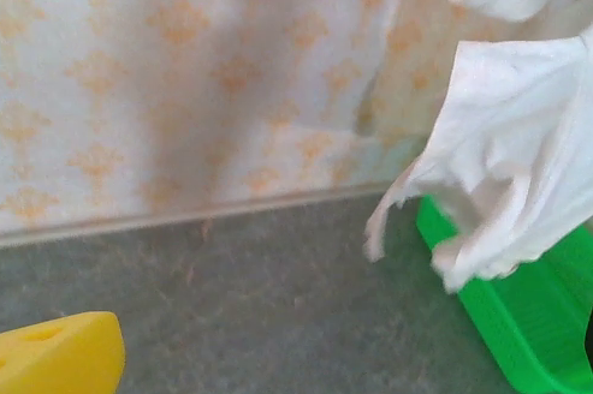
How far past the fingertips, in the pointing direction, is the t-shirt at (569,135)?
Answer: Around 9.7 inches
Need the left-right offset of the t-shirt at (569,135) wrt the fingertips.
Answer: Right: 6.2 inches
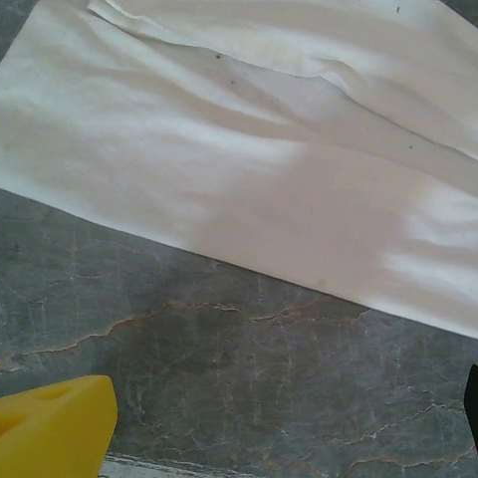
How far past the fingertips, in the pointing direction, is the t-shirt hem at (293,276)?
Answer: Around 5.5 inches
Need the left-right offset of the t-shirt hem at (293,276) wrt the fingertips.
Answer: Right: 0.1 inches
